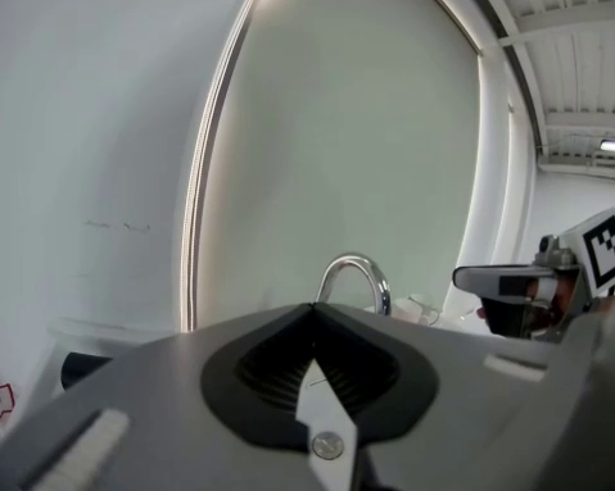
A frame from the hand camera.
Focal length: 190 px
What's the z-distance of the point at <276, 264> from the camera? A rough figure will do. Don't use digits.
Fifty-one centimetres
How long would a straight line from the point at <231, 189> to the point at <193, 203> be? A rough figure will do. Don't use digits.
Nine centimetres
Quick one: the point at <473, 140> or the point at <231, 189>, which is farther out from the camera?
The point at <473, 140>
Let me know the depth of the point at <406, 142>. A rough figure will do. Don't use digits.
Fifty-nine centimetres
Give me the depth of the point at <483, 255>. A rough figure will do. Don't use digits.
One hundred ten centimetres
